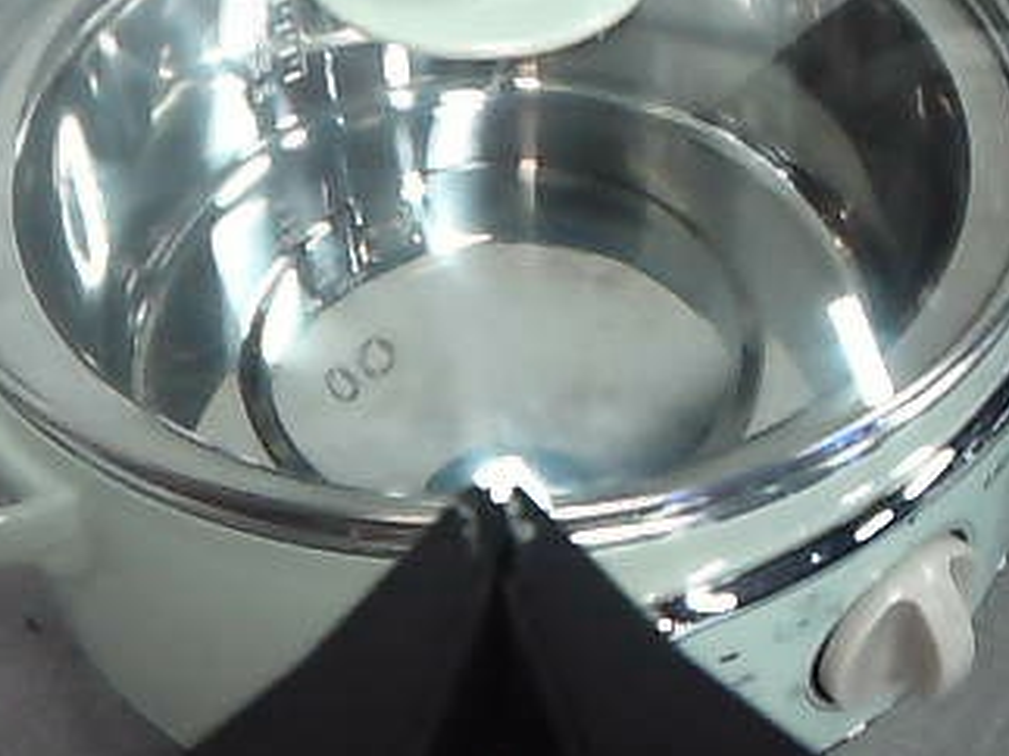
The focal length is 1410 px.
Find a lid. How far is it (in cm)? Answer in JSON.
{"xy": [404, 220], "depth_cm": 36.0}
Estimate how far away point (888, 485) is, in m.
0.25
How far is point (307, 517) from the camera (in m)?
0.23
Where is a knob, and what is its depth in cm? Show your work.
Pixel: (898, 641)
Edges: (840, 708), (975, 573)
Size in the image = sqrt((975 - 840)**2 + (708 - 573)**2) = 191 px
Actual size ~ 3.7 cm
Distance = focal length * actual size / size in the image = 1410 * 3.7 / 191 = 27.3 cm
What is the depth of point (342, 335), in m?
0.35
